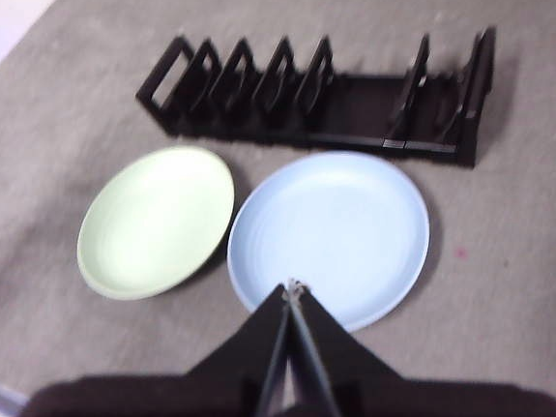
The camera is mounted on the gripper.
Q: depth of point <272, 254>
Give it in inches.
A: 18.1
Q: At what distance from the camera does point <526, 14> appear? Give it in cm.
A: 50.7
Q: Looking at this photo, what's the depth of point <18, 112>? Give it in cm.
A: 77.9
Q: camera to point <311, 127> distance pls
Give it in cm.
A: 51.6
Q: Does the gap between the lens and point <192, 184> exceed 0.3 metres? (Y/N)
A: Y
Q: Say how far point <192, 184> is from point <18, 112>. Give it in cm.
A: 43.6
